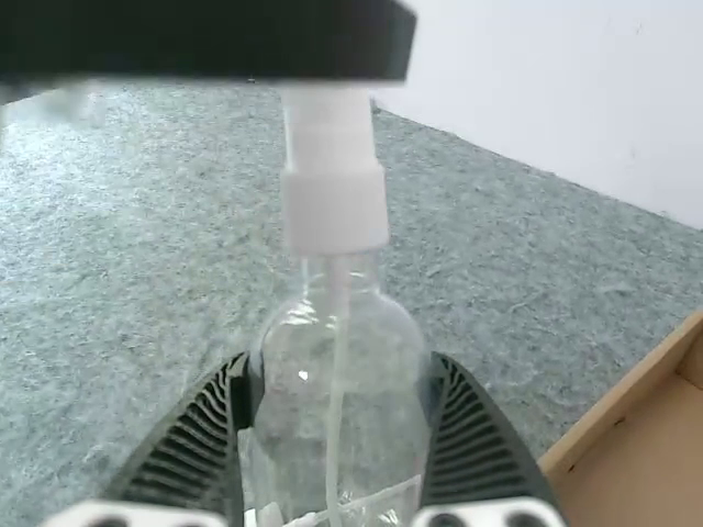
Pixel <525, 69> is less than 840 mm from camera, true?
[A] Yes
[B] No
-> A
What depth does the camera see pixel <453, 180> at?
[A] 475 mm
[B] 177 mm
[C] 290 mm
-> A
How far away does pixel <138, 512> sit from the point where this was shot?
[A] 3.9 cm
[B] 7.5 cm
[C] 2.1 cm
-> B
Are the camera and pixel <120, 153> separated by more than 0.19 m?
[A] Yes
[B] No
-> A
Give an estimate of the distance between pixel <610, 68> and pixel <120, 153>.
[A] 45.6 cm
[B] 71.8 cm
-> A
